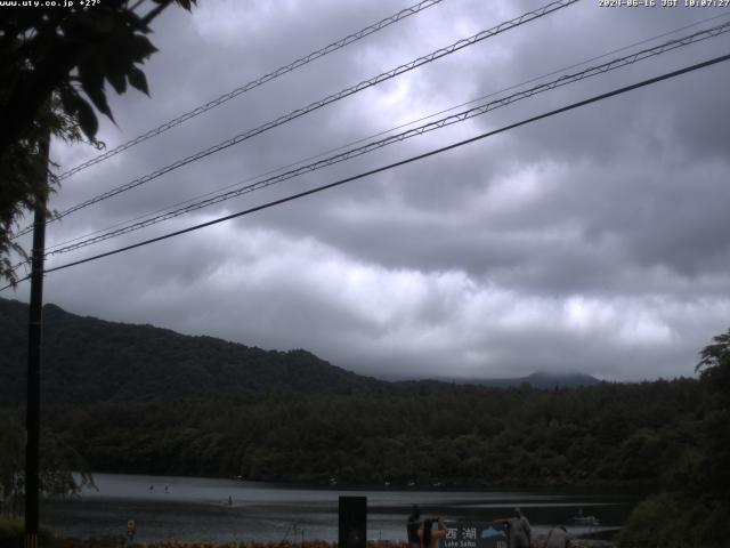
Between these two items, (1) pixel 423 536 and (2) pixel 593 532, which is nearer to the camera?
(1) pixel 423 536

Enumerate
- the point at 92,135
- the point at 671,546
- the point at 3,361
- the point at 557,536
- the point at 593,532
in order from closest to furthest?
the point at 92,135
the point at 557,536
the point at 671,546
the point at 593,532
the point at 3,361

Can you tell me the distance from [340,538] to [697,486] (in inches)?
710

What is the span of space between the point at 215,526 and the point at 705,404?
28240mm

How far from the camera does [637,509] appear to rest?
123 ft

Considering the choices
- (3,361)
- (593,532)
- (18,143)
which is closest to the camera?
(18,143)

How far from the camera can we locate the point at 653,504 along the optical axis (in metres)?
36.1

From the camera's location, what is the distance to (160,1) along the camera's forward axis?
502 centimetres

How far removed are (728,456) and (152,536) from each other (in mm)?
24632

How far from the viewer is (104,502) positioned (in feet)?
253

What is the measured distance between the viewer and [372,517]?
5659 centimetres

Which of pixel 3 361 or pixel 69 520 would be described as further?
pixel 3 361

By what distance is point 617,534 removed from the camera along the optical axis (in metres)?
38.3

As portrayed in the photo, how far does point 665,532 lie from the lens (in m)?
30.1

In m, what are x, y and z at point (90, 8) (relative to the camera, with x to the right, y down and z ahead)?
(-1.34, -1.29, 4.87)

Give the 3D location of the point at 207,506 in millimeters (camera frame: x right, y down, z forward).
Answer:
(-11636, 17096, 73500)

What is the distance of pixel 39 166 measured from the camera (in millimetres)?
9789

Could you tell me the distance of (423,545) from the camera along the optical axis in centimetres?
1823

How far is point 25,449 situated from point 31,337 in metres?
2.70

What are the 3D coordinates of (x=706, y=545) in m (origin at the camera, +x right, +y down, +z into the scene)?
(8.86, 7.02, 25.88)

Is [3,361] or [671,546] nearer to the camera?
[671,546]

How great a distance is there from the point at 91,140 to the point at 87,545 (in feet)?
61.9

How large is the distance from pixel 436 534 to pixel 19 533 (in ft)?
28.6
